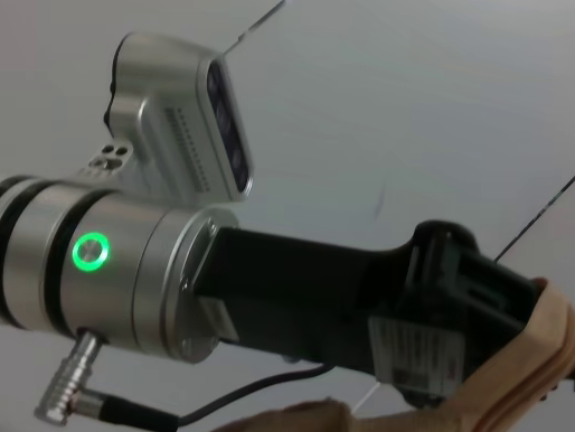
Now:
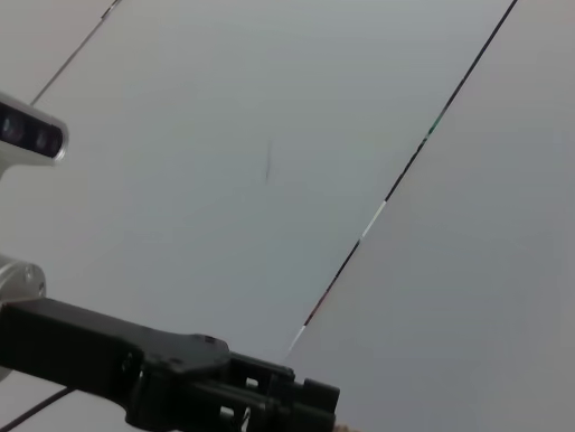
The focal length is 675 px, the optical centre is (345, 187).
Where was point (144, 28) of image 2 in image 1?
[274, 58]
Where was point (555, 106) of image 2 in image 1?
out of view
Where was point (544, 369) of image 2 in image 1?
out of view
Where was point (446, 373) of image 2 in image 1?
out of view
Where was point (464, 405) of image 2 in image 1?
out of view
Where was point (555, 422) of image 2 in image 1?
out of view
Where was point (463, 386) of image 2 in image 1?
out of view
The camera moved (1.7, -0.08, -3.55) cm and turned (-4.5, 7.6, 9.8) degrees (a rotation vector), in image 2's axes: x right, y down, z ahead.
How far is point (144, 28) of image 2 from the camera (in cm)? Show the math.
Same point in image 1: (274, 58)
Lens distortion: small
Without the rotation = (274, 58) rotated by (4.5, -7.6, -9.8) degrees = (153, 21)
Disparity in x = 153 - 144 = 9 px, too small to triangulate
Estimated depth ≈ 70.5 cm
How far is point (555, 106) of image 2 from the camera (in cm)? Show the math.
Same point in image 1: out of view, so can't triangulate
Estimated depth ≈ 82.5 cm
